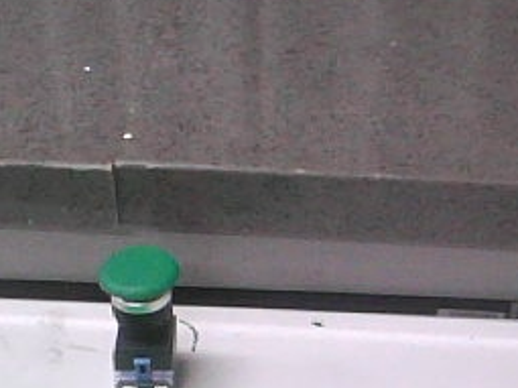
Q1. With the gripper opened to 50 millimeters, will the green cap at (141,273) fit between the fingers? (yes/no)
A1. yes

